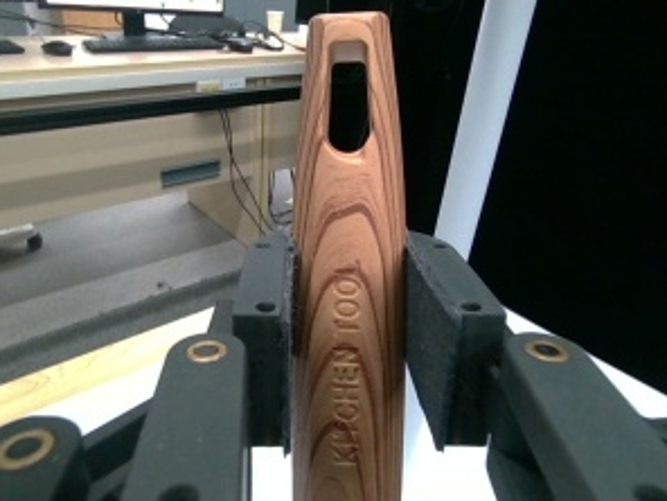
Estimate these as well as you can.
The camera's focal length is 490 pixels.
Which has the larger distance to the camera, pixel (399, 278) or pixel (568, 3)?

Pixel (568, 3).

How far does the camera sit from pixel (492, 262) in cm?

About 142.9 cm.

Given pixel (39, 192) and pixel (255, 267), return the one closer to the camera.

Pixel (255, 267).

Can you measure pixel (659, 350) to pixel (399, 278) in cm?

About 130.9 cm.

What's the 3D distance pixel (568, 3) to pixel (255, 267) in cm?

About 126.7 cm.

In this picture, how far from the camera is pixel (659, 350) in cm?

About 116.8 cm.

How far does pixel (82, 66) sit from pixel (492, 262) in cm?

About 125.3 cm.

